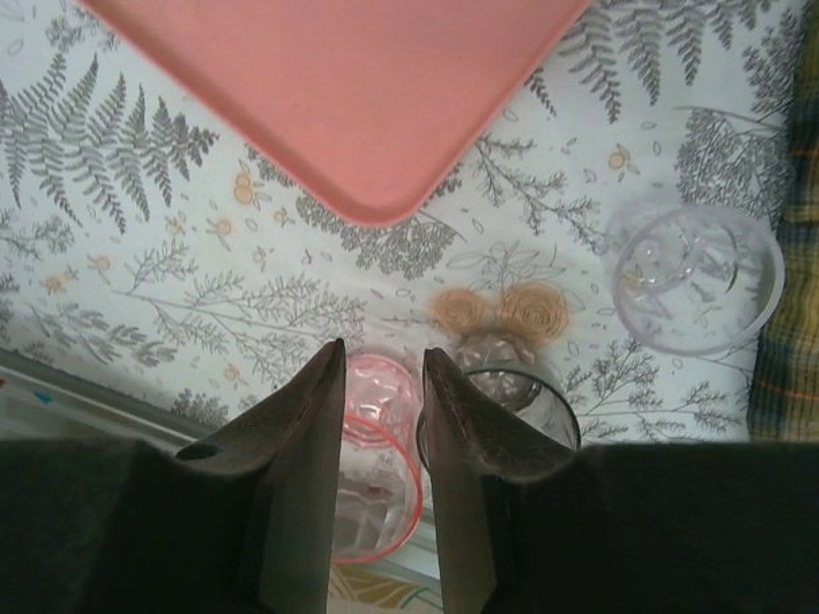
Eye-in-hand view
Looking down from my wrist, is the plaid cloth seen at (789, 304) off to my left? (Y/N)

N

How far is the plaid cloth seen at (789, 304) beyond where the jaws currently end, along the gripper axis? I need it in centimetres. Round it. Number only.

8

